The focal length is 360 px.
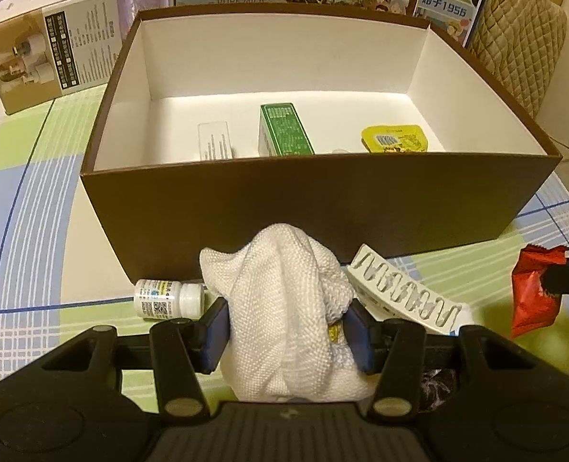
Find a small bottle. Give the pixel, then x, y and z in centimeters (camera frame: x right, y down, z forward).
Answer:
(167, 298), at (-7.9, 4.6, 22.9)

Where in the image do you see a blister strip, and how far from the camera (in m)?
[404,293], 0.227 m

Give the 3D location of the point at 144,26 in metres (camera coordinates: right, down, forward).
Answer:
(-0.146, -0.212, 0.306)

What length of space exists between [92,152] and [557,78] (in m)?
1.088

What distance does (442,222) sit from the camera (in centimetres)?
26.1

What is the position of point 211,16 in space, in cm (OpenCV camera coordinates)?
(-7.7, -22.3, 31.8)

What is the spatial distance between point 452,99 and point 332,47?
152 mm

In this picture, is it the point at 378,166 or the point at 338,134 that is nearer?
the point at 378,166

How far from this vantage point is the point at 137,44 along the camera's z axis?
0.299 m

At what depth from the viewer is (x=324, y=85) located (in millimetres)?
417

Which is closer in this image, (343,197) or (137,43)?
(343,197)

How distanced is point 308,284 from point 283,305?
0.49 inches

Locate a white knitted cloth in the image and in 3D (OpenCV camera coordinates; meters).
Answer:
(284, 298), at (0.000, 0.025, 0.131)

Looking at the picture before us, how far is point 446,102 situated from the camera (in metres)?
0.370

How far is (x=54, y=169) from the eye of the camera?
0.311m

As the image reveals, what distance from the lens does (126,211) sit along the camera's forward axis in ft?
0.605

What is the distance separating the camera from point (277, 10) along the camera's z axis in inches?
12.84

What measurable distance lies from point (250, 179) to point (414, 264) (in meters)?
0.178

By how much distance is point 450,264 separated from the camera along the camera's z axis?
296 mm

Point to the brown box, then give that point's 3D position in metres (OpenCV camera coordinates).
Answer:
(322,197), at (0.022, -0.019, 0.207)

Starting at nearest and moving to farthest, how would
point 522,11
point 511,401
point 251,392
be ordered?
1. point 511,401
2. point 251,392
3. point 522,11
